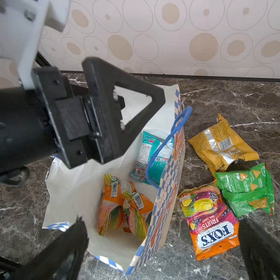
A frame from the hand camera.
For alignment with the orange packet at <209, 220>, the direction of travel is right.
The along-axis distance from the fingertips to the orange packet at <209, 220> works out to 21.2 centimetres.
